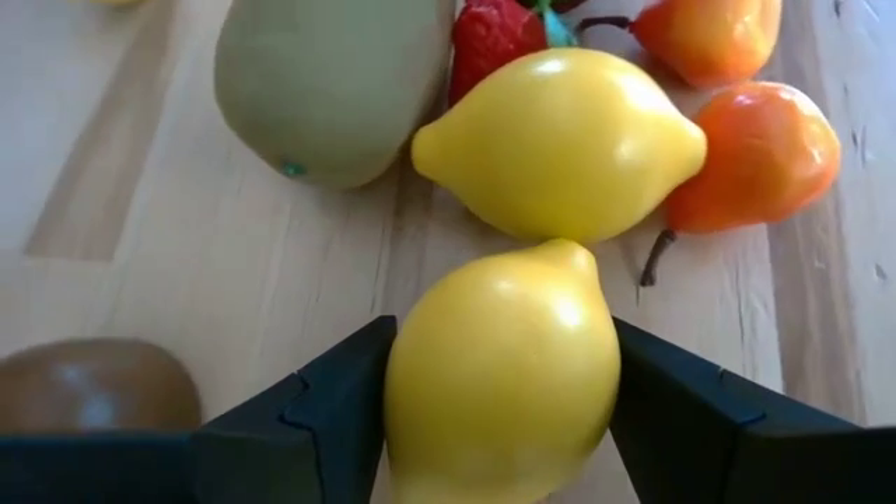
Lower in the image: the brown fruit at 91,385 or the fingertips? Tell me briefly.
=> In the image, the brown fruit at 91,385 appears lower than the fingertips.
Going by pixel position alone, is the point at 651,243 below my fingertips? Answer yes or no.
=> No.
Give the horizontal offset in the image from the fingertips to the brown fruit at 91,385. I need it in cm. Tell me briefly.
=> 8.9 cm to the left.
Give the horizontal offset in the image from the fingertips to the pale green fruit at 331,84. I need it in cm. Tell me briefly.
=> 3.7 cm to the left.
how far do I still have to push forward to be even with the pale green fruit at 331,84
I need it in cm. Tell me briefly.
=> The pale green fruit at 331,84 is 0.7 cm ahead.
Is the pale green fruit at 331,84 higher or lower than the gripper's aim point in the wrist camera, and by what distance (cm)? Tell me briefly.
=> 5.5 cm up in the wrist view.
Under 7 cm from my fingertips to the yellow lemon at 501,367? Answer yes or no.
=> Yes.
